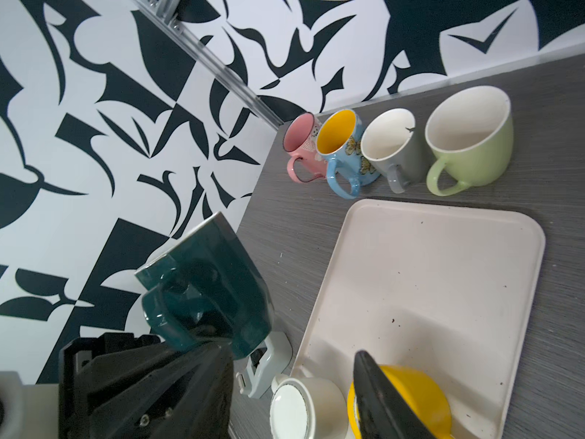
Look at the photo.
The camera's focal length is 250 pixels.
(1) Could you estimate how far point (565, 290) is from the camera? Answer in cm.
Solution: 24.8 cm
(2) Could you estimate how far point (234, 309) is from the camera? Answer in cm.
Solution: 19.9 cm
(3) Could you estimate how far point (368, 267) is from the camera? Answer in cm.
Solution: 41.0 cm
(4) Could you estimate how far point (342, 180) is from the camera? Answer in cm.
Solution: 53.0 cm
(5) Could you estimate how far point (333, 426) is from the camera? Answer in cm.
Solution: 32.4 cm
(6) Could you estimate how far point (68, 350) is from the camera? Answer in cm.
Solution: 18.5 cm
